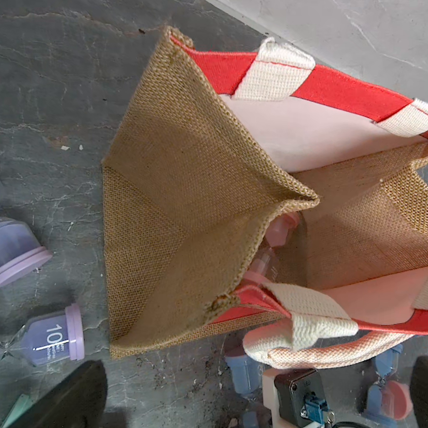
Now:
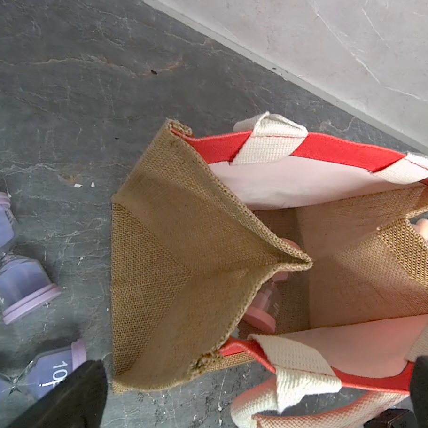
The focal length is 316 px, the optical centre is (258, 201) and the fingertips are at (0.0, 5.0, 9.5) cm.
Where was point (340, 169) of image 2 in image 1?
[344, 119]
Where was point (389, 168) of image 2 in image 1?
[394, 116]
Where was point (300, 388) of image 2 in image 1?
[317, 333]
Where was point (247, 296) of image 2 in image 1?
[256, 235]
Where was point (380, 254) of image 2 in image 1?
[382, 208]
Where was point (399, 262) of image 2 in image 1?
[402, 214]
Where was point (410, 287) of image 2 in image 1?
[413, 239]
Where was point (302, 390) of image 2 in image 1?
[319, 334]
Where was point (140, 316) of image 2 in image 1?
[135, 279]
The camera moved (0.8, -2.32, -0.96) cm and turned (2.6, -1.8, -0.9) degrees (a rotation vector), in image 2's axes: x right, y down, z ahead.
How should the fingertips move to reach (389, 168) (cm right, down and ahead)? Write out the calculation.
Match in image 1: (394, 116)
Lens distortion: small, but non-square pixels can throw off triangulation
Depth by eye ≈ 24.0 cm
Right of the camera = (x - centre x) · depth / focal length = (389 - 258) · 24.0 / 316 = 9.9 cm
Down from the camera = (y - centre y) · depth / focal length = (168 - 201) · 24.0 / 316 = -2.5 cm
Offset = (right, down, depth) - fingertips = (9.9, -2.5, 24.0) - (0.0, 5.0, 9.5) = (9.9, -7.5, 14.5) cm
Would the fingertips close on that exact spot? no
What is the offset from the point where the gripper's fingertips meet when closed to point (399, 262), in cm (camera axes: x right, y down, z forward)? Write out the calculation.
Match in image 1: (402, 214)
Lens distortion: small, but non-square pixels can throw off triangulation
Depth by eye ≈ 25.4 cm
Right of the camera ≈ 11.3 cm
Down from the camera ≈ 4.6 cm
Offset = (right, down, depth) - fingertips = (11.3, 4.6, 25.4) - (0.0, 5.0, 9.5) = (11.3, -0.4, 15.9) cm
Would the fingertips close on that exact spot? no
